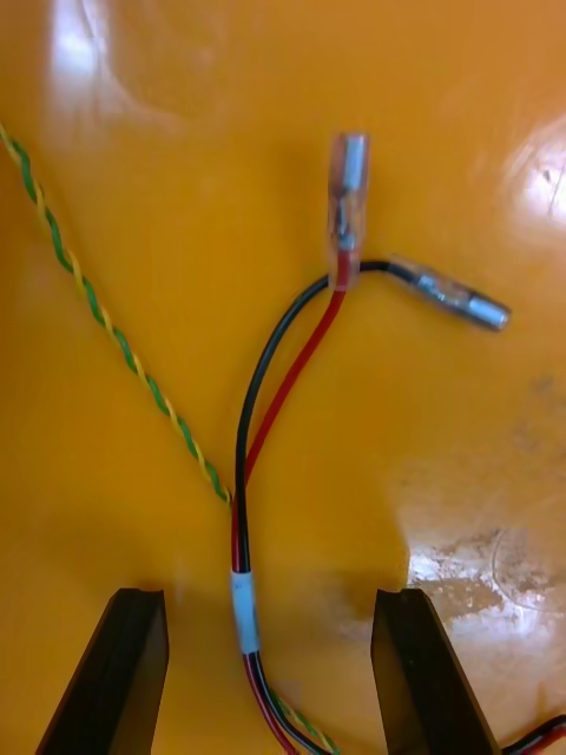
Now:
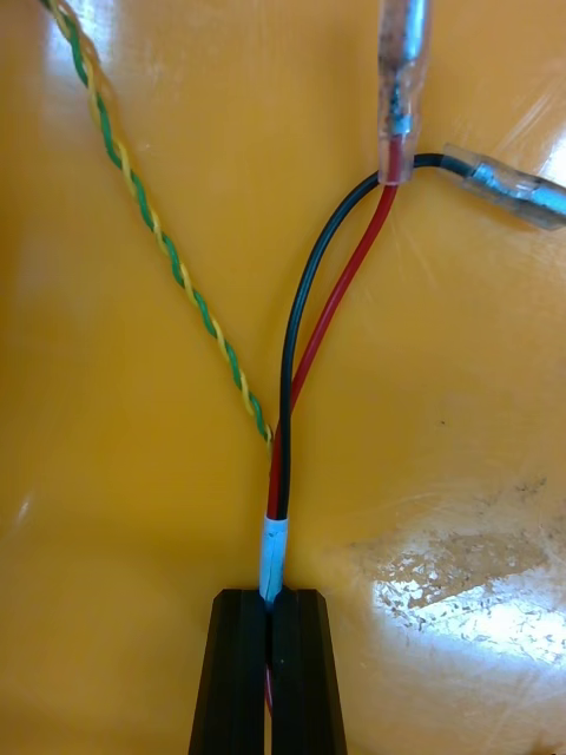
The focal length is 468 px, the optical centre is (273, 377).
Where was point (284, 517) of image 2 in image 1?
[248, 570]
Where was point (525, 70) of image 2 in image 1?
[461, 182]
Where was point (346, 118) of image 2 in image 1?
[301, 223]
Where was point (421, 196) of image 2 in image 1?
[371, 290]
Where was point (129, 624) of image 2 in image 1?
hidden
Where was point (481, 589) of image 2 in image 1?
hidden
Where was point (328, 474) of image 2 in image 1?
[291, 530]
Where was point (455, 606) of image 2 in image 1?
hidden
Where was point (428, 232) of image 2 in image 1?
[378, 321]
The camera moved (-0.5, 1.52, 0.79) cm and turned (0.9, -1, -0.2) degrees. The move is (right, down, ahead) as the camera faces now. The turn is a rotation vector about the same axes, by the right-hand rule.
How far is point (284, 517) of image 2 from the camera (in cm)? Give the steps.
In image 1: (248, 570)
Lens distortion: small
Without the rotation = (248, 570) rotated by (-0.9, 1, 0.2) degrees = (255, 578)
Disparity in y = 578 - 517 = 61 px
Pixels from centre = 578 - 377 = 201 px
Depth = (focal length · move down - pixels from centre · move ahead) / disparity = (468 · 1.52 - 201 · 0.79) / 61 = (711.36 - 158.79) / 61 = 552.57 / 61 = 9.1 cm
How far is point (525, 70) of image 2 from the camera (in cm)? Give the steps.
In image 1: (461, 182)
Lens distortion: small
Without the rotation = (461, 182) rotated by (-0.9, 1, 0.2) degrees = (470, 190)
Disparity in y = 190 - 70 = 120 px
Pixels from centre = 190 - 377 = -187 px
Depth = (focal length · move down - pixels from centre · move ahead) / disparity = (468 · 1.52 - (-187) · 0.79) / 120 = (711.36 - (-147.73)) / 120 = 859.09 / 120 = 7.2 cm
